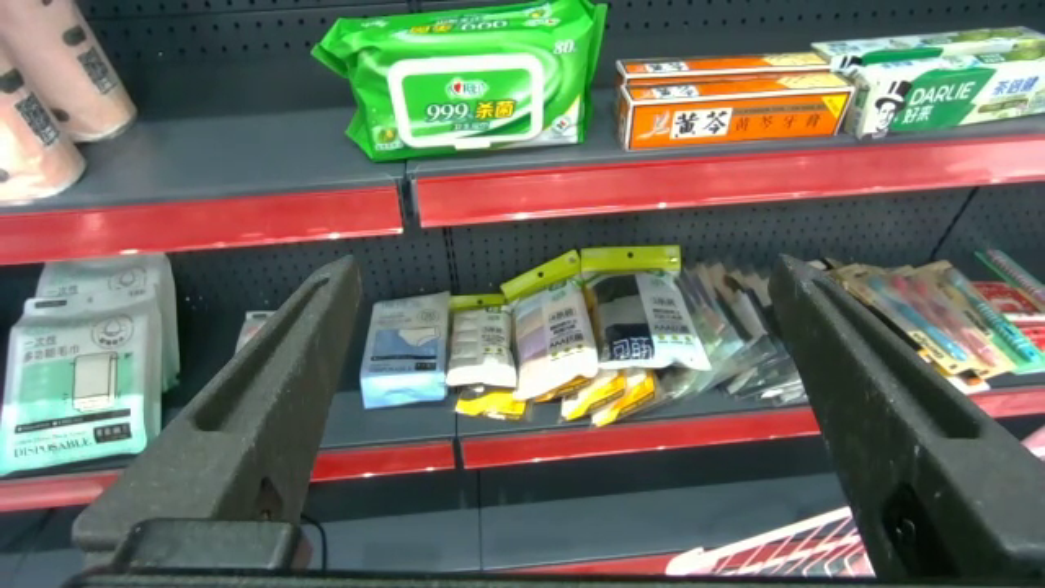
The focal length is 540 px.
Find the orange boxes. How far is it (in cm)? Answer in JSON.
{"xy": [735, 111], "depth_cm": 44.4}
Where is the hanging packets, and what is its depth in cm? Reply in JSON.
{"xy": [555, 335], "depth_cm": 77.5}
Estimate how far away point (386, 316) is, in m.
0.839
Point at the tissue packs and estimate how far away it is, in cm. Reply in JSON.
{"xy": [49, 98], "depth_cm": 47.5}
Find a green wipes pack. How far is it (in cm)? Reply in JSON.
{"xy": [464, 79], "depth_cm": 40.2}
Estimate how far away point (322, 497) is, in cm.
106.0
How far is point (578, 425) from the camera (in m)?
0.742
